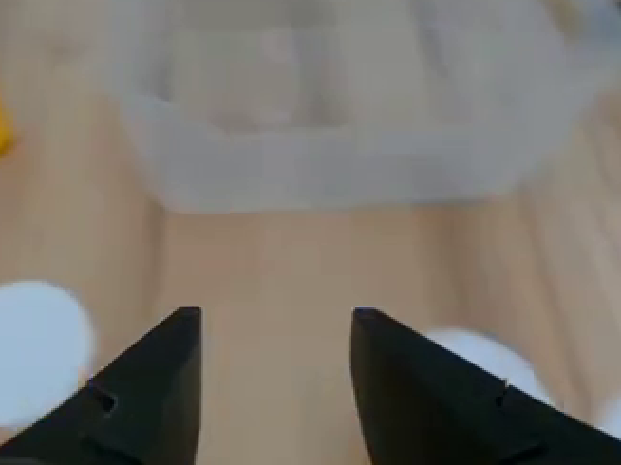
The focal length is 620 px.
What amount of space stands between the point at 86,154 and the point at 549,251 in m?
0.22

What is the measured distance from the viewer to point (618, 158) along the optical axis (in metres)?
0.32

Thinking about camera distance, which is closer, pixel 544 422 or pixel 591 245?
pixel 544 422

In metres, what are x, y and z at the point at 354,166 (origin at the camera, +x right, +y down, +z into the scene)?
(0.017, -0.027, 0.257)

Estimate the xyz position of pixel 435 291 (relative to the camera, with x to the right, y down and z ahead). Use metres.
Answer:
(0.051, 0.025, 0.267)

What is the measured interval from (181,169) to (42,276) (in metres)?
0.08

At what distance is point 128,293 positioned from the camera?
0.25 meters

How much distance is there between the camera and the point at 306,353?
247mm

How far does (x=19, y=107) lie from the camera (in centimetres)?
30.6

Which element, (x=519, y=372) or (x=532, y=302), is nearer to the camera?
(x=519, y=372)

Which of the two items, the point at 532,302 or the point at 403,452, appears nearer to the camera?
the point at 403,452

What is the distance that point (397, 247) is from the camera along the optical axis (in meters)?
0.28

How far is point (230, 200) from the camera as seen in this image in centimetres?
27.0

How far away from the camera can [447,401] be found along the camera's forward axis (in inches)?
2.92

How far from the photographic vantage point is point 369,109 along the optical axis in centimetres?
32.2

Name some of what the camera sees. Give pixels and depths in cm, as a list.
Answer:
- white cap (10,352): 16.6 cm

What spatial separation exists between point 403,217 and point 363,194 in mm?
22

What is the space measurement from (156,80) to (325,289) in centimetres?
14.7
